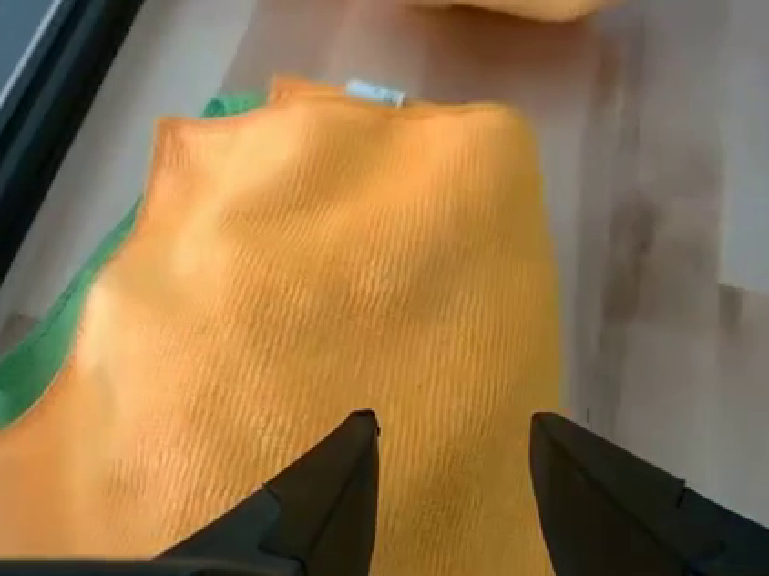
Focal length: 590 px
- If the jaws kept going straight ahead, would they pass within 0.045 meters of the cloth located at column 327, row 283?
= Yep
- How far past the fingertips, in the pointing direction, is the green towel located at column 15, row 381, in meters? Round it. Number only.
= 0.09
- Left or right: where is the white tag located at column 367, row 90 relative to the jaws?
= left
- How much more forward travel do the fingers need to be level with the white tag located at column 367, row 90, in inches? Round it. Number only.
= 5
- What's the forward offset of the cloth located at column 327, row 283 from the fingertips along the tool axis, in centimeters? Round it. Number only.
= 6
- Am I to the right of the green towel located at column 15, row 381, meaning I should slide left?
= Yep
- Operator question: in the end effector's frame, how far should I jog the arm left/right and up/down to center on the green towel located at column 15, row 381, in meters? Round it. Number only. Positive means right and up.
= [-0.14, -0.03]
